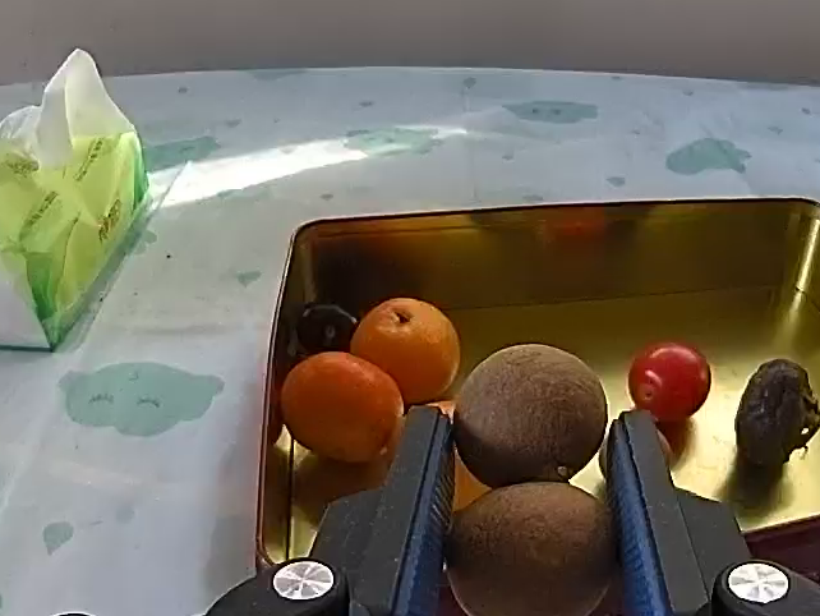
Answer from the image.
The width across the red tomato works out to 0.030 m.
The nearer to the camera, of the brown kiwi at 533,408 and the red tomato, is the brown kiwi.
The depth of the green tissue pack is 0.277 m.
